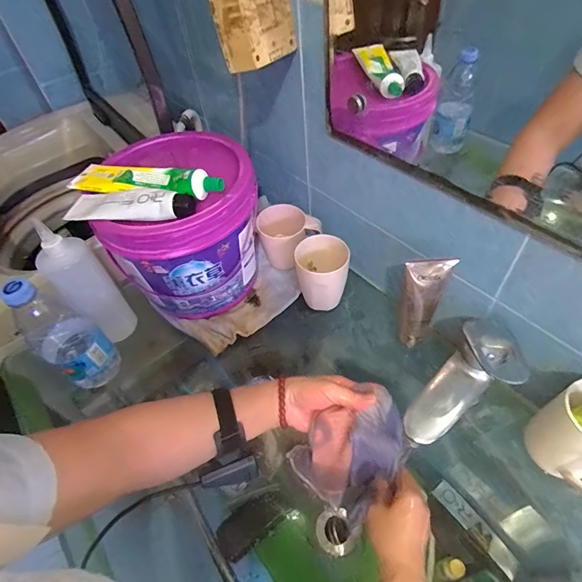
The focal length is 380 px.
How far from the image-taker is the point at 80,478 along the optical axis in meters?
0.336

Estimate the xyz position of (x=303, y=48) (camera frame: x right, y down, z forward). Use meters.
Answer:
(0.016, -0.309, 0.487)

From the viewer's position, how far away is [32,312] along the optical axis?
463mm

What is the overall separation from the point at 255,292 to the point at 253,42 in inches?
13.84

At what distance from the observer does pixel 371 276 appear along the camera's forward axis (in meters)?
0.626

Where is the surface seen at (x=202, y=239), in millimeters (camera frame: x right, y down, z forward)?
(-111, -65, 475)

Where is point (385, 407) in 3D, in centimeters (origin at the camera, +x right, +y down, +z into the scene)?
(11.9, 14.6, 47.9)

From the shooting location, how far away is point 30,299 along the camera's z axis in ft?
1.404

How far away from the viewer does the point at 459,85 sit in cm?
77.6

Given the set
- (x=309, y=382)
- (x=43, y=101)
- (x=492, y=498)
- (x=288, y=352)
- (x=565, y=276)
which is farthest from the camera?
(x=43, y=101)

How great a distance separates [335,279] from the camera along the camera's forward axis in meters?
0.541

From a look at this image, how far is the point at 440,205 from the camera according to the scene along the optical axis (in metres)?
0.438

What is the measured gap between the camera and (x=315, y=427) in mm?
462

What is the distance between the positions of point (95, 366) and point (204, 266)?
0.669ft

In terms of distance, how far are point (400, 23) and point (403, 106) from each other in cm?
86.8

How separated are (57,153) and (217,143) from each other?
698 millimetres

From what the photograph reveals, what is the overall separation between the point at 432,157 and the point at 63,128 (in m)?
0.948

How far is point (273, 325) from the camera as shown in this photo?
0.600 m

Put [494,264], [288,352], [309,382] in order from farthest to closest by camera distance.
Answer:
[288,352] → [309,382] → [494,264]

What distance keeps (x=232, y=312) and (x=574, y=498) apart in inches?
19.37

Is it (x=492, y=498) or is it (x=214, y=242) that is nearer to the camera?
(x=214, y=242)

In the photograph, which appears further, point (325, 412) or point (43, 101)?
point (43, 101)

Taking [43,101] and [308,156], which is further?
[43,101]
